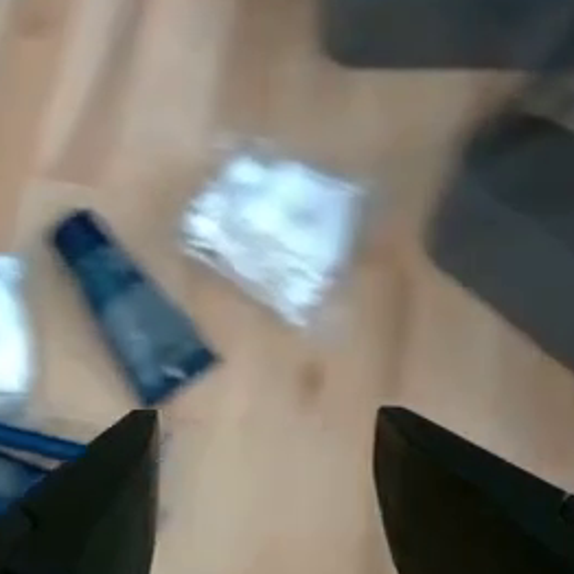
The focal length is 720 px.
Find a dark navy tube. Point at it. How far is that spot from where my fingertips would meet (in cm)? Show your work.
Where the fingertips would meet: pixel (282, 449), depth ≈ 10.9 cm
Dark navy tube: pixel (156, 345), depth ≈ 35.6 cm
Forward = object depth − fingertip depth = 35.6 − 10.9 = 24.7 cm
Right of the fingertips ≈ -3.8 cm
Down from the fingertips ≈ -1.0 cm
Straight-line distance = √(forward² + right² + down²) = √(24.7² + (-3.8)² + (-1.0)²) = 25.0 cm
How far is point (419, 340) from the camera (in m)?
0.371
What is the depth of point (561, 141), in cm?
41.0
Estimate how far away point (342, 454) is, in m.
0.351
